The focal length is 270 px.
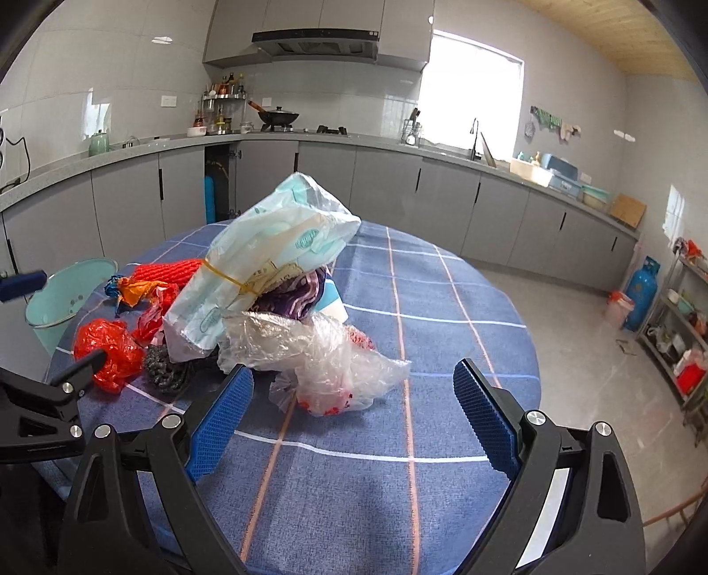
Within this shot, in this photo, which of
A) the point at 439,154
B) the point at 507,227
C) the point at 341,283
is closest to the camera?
the point at 341,283

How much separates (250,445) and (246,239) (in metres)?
0.135

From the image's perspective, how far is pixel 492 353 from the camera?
10.28 inches

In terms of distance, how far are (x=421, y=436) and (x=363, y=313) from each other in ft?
0.539

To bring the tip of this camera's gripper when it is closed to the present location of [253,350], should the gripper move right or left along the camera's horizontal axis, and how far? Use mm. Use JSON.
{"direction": "left", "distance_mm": 56}

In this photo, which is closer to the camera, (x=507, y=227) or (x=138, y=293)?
(x=138, y=293)

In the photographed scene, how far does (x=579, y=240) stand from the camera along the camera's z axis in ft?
5.634

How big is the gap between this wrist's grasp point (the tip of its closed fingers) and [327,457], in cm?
7.8

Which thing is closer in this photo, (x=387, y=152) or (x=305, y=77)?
(x=387, y=152)

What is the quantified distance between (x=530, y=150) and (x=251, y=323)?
2.763 metres

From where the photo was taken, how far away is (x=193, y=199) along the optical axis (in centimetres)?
127.1

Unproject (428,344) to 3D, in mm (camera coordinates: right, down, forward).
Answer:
(81, 57, 272)

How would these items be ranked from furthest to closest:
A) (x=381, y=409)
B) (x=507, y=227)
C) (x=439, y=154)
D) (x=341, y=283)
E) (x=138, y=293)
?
(x=507, y=227), (x=439, y=154), (x=341, y=283), (x=138, y=293), (x=381, y=409)

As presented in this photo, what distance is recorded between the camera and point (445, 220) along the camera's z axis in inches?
70.94

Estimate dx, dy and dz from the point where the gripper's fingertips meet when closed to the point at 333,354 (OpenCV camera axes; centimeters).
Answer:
(-1.1, 0.1, 2.8)

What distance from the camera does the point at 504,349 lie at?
10.46 inches

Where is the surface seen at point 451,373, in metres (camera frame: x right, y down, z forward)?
(0.095, 0.078, 0.236)

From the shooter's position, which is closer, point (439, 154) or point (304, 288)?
point (304, 288)

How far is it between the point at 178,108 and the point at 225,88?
0.471 meters

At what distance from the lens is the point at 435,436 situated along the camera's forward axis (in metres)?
0.173

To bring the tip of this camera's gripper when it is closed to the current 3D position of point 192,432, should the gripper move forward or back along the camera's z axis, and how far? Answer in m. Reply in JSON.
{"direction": "back", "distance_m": 0.067}

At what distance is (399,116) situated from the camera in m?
1.915

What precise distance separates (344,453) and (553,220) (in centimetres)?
231.5

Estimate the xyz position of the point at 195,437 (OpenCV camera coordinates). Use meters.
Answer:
(-0.045, 0.042, 0.061)

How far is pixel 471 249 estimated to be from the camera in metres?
1.897

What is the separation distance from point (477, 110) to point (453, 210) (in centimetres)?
108.2

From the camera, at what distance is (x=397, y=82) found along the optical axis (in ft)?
5.763
